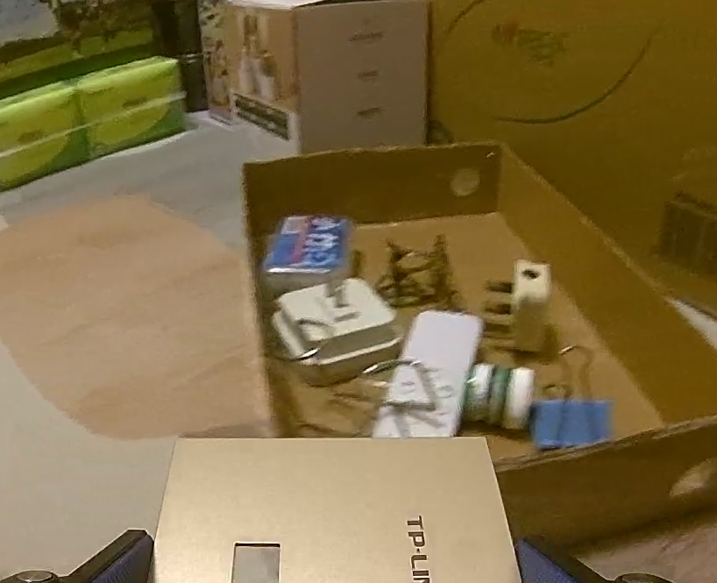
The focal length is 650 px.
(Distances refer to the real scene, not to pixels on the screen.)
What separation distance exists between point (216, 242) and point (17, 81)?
393mm

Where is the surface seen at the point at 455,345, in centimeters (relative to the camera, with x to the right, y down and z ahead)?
(5.4, 2.9, 36.0)

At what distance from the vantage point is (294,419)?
0.331m

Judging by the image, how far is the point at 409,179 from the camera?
20.52 inches

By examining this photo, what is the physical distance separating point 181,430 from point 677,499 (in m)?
0.252

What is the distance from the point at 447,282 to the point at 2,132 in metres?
0.518

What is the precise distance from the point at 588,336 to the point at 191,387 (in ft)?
0.805

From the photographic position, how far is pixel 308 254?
427 millimetres

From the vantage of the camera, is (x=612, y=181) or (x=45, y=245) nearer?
(x=612, y=181)

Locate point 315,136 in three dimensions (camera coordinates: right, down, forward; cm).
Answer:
(-3.4, -12.7, 52.6)

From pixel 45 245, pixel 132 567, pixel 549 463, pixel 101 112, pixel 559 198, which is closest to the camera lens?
pixel 132 567

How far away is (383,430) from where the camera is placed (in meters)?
0.313

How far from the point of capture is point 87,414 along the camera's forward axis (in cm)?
34.6

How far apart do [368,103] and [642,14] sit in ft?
0.791

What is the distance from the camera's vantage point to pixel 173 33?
810 millimetres

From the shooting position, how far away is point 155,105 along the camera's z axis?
74.3 centimetres

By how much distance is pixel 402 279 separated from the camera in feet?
1.397

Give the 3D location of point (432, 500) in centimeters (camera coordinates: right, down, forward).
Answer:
(1.7, 4.6, 13.9)

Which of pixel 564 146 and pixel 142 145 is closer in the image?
pixel 564 146

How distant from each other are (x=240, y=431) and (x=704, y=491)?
0.235 m

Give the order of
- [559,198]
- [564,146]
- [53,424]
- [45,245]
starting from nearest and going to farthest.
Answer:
[53,424] → [559,198] → [564,146] → [45,245]

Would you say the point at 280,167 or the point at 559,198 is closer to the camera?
the point at 559,198

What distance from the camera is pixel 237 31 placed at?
1.787ft
